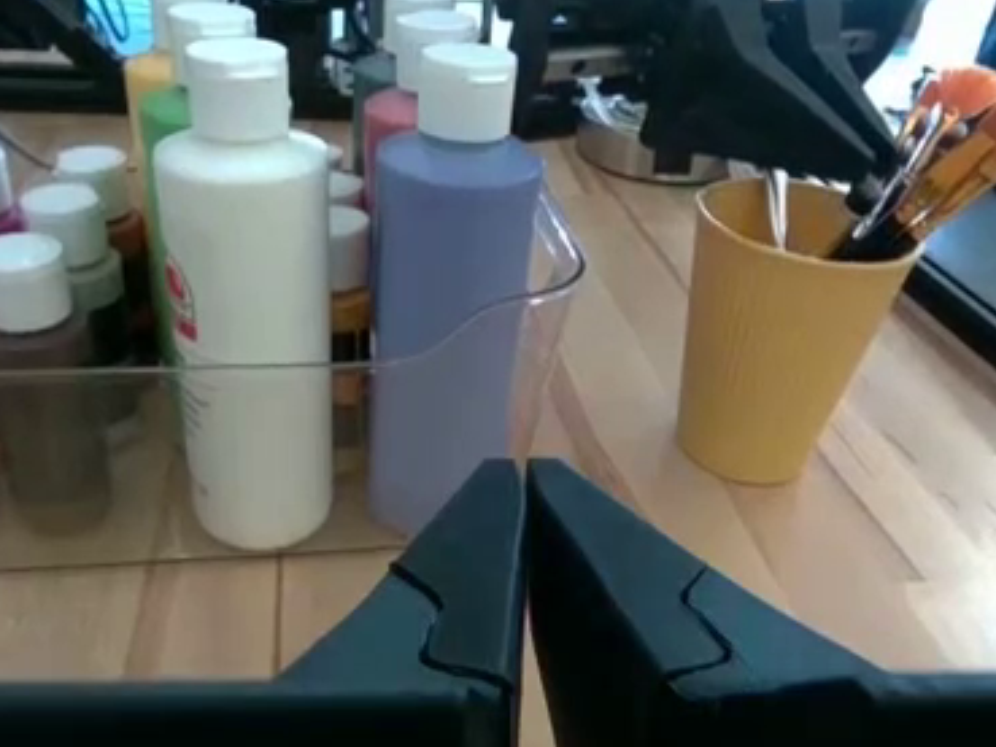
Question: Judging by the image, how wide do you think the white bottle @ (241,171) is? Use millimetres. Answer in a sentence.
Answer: Width-wise, the white bottle @ (241,171) comes in at 45 millimetres.

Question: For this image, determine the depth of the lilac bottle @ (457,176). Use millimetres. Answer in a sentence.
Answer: Looking through the camera, the lilac bottle @ (457,176) is about 242 millimetres away.

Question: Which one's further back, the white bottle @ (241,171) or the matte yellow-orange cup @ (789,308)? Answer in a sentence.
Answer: Between the white bottle @ (241,171) and the matte yellow-orange cup @ (789,308), the more distant from the lens is the matte yellow-orange cup.

